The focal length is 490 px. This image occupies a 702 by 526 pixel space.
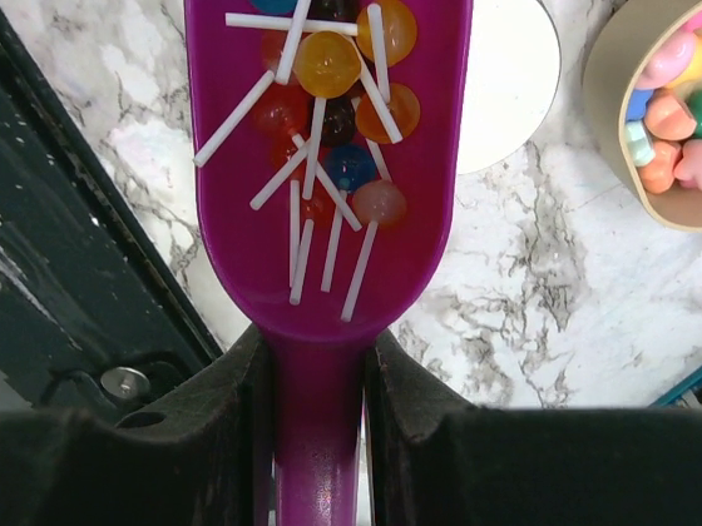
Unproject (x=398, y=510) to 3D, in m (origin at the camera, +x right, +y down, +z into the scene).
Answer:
(0.006, 0.031, 0.061)

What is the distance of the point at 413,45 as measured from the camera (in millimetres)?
111

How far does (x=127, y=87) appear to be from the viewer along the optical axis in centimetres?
20.7

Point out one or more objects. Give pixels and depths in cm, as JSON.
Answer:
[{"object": "magenta scoop", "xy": [411, 234], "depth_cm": 12.2}]

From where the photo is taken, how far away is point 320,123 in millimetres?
118

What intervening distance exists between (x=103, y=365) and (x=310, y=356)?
9.83 inches

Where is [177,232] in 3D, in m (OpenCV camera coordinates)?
(-0.090, -0.016, 0.254)

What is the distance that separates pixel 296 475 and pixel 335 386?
2.5 cm

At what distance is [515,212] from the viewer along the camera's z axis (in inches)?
9.99

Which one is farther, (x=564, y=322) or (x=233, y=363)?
(x=564, y=322)

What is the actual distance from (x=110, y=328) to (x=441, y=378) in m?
0.21

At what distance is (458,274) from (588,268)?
0.245 ft

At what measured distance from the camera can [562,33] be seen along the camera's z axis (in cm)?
20.1

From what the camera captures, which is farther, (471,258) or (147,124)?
(471,258)

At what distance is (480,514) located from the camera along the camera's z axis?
1.28 inches

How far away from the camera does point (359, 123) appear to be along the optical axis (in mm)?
118

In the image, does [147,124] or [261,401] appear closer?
[261,401]

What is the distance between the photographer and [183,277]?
0.27 metres
